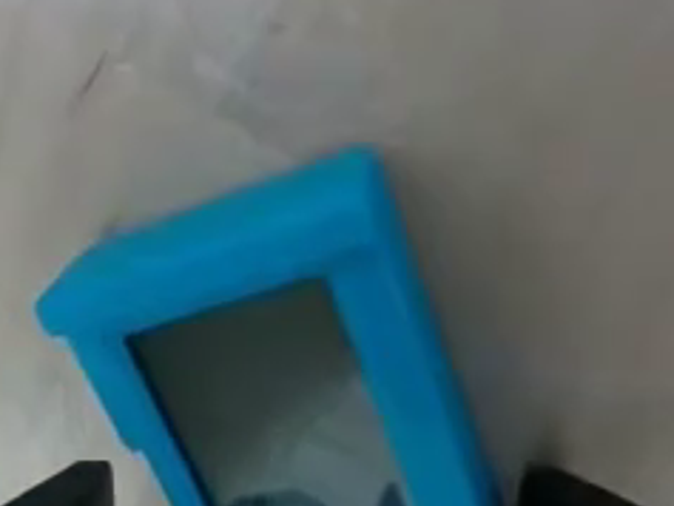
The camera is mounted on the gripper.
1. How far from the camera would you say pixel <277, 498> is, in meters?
0.094 meters.
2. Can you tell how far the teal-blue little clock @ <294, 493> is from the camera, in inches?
3.7 inches.
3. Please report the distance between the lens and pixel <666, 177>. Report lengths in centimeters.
8.4 centimeters.
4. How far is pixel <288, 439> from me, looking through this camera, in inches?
3.6 inches.
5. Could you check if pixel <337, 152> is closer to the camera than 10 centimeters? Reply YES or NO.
YES.
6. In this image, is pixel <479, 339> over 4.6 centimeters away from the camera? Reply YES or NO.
YES.
